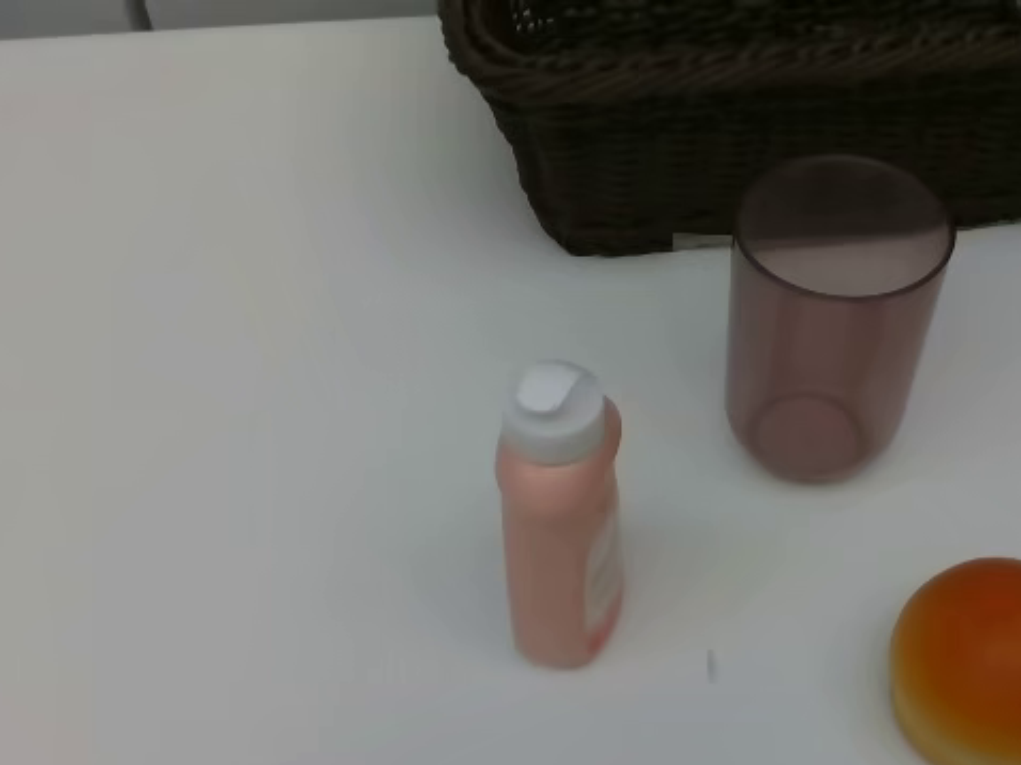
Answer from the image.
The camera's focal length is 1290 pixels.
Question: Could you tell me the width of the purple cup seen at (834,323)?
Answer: Approximately 64 millimetres

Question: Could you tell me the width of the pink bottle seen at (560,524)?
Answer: Approximately 34 millimetres

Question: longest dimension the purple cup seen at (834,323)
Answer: Approximately 112 millimetres

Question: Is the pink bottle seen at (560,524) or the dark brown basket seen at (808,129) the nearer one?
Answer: The pink bottle

